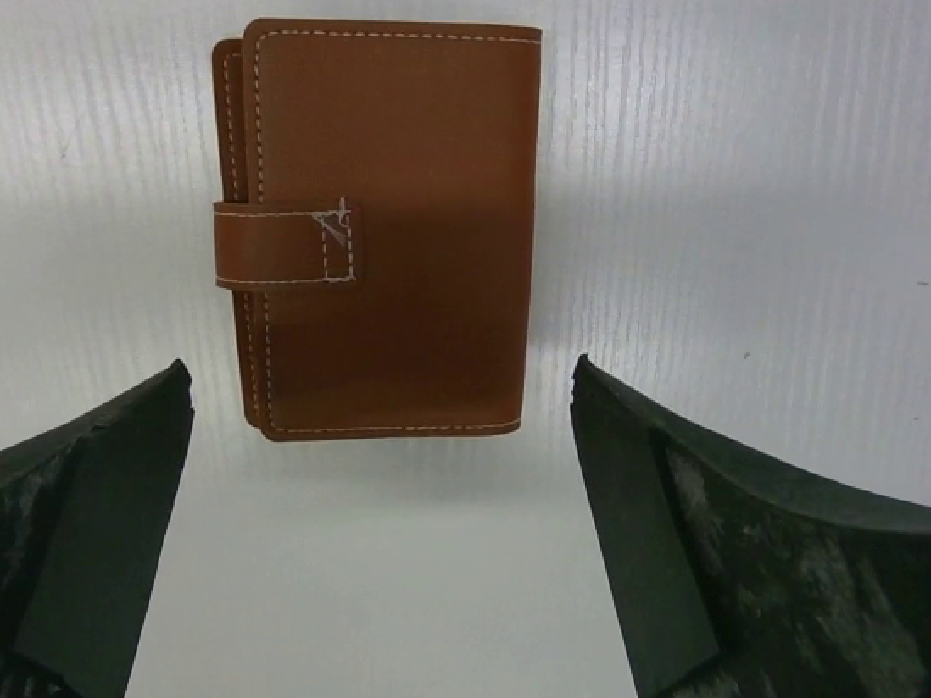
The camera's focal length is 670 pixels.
* **the brown leather bifold card holder seen at (373, 219) along-axis distance ahead of gripper (centimetres):** 3.7
